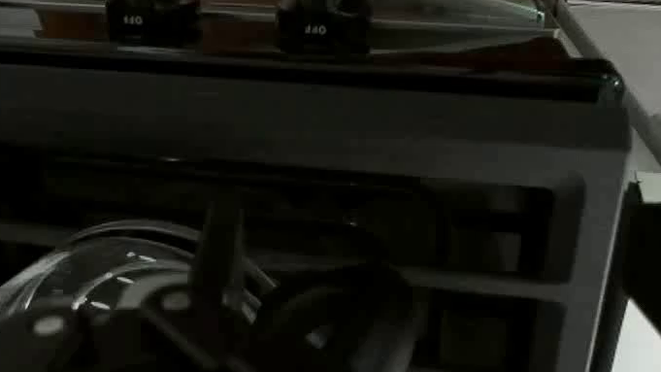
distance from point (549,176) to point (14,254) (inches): 9.4
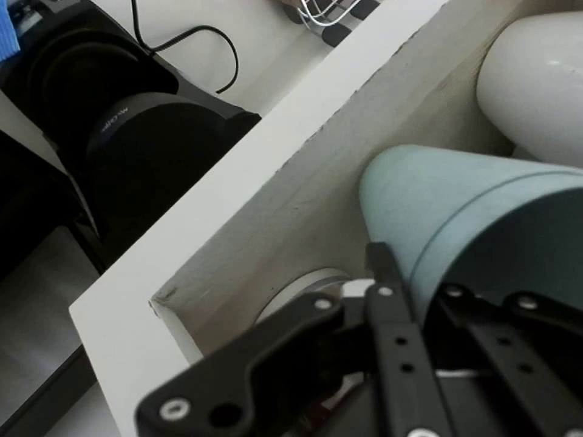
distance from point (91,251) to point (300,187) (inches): 16.7
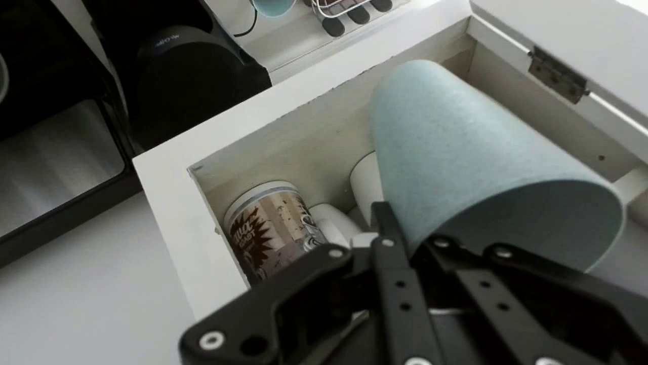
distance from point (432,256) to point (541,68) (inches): 11.3
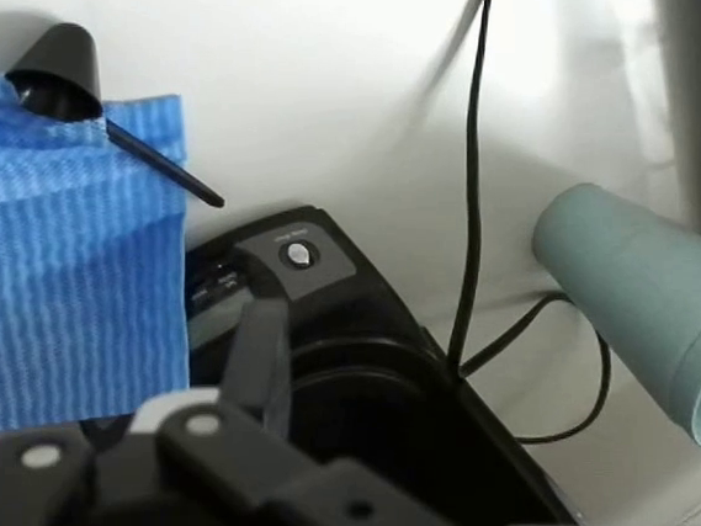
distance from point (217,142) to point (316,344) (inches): 4.0
